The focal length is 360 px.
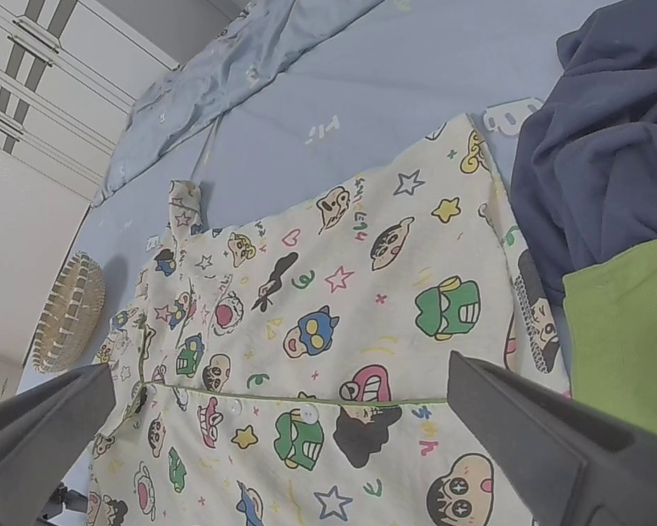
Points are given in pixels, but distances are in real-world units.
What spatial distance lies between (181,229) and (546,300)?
469mm

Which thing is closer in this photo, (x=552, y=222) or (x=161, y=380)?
(x=552, y=222)

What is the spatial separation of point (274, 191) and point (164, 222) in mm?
320

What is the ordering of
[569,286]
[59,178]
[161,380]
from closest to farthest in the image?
[569,286]
[161,380]
[59,178]

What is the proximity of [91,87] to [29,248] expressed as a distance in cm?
158.3

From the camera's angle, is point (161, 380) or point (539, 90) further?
point (161, 380)

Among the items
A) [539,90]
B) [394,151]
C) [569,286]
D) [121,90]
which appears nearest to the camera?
[569,286]

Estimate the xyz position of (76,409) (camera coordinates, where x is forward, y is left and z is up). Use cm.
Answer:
(7.2, 5.7, -3.7)

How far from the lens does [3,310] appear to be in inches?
86.64

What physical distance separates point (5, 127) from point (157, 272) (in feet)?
6.677

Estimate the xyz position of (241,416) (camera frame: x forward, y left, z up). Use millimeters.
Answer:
(317, 74, -140)

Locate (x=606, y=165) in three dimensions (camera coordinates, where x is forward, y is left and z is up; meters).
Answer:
(0.167, -0.150, 0.044)

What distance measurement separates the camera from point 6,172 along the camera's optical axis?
181.9 centimetres

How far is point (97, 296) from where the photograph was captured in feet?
2.049

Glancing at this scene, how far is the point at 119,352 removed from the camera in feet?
1.680

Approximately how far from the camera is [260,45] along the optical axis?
60.4 cm

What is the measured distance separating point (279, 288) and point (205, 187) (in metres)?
0.334

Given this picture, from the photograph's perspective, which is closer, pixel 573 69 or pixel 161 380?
pixel 573 69

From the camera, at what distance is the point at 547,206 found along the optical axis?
0.707 ft

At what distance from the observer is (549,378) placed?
187 mm

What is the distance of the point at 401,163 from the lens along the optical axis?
317 millimetres

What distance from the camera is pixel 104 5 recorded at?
3.067 ft

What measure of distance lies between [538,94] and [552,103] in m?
0.060
